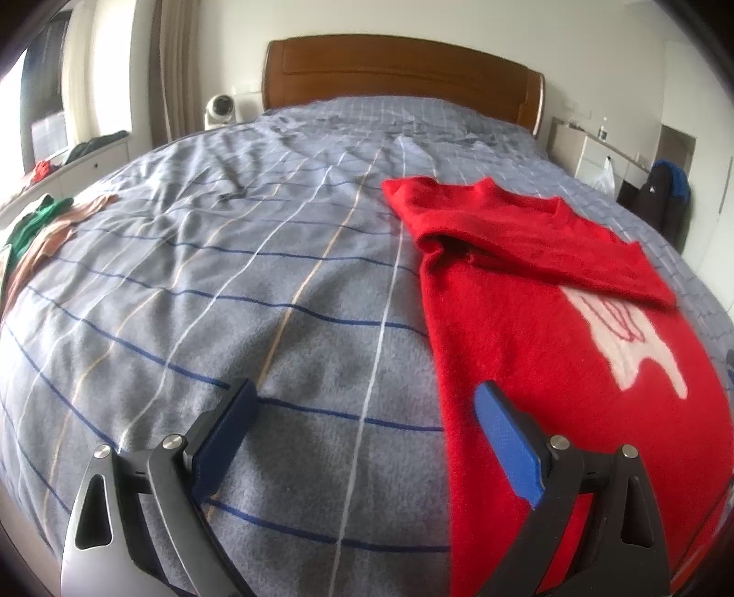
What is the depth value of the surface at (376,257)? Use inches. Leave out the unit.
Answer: 7.5
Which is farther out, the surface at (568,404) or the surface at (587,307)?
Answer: surface at (587,307)
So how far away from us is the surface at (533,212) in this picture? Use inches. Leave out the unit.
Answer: 11.9
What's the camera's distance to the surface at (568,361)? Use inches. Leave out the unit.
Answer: 4.9
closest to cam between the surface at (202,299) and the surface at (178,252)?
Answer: surface at (202,299)
